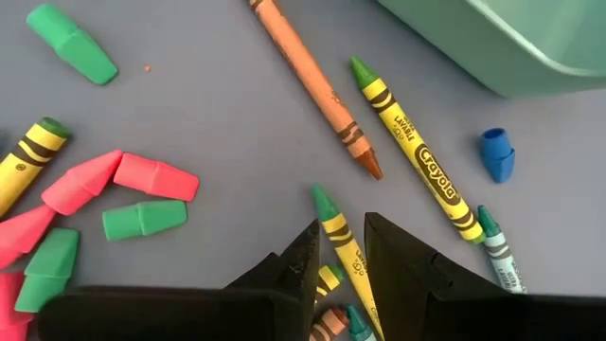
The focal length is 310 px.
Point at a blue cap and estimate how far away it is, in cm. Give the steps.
Pixel: (497, 154)
Edges: (488, 129), (507, 179)
Apparent span = √((507 − 488)² + (179 − 129)²) = 53 px
Real span ≈ 2.4 cm
Distance = focal length × real span ÷ apparent span = 310 × 2.4 ÷ 53 = 14.0 cm
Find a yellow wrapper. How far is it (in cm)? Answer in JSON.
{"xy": [353, 258], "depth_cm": 11.7}
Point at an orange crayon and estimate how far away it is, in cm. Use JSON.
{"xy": [317, 90], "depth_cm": 11.5}
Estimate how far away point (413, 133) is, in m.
0.122
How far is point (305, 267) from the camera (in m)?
0.066
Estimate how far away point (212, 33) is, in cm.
11.1
